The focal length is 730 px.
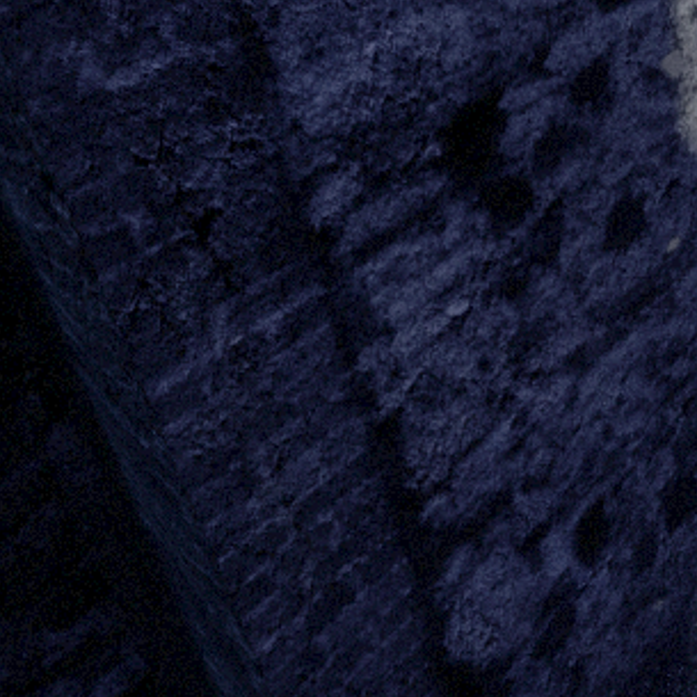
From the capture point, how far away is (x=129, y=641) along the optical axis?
236cm

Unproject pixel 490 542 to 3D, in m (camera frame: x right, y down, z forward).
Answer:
(0.35, 0.47, 2.03)

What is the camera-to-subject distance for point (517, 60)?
5.72 feet

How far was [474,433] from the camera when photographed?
6.26ft

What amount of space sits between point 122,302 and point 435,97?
0.84 meters

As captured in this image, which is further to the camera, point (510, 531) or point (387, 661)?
point (510, 531)

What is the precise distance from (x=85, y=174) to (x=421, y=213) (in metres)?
0.78

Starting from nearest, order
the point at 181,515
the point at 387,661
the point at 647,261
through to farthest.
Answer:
the point at 181,515
the point at 387,661
the point at 647,261

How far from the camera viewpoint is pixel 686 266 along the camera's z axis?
2.40 m

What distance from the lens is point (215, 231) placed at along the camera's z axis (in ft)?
4.37

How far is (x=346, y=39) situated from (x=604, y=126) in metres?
0.92

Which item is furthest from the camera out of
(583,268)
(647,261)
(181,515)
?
(647,261)

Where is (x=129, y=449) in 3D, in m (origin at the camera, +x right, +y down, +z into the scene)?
(-0.49, 0.21, 1.64)

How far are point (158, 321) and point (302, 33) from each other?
2.04ft

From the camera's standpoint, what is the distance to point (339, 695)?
179 centimetres

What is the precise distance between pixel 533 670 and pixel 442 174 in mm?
1410

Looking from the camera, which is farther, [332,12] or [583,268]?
[583,268]

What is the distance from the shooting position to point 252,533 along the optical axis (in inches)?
60.6

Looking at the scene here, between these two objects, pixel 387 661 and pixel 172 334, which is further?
pixel 387 661

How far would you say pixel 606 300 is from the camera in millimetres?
2162

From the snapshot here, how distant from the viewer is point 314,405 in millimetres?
1569

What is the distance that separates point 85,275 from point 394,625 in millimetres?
1110

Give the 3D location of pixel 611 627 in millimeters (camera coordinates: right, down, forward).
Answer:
(771, 797, 2475)
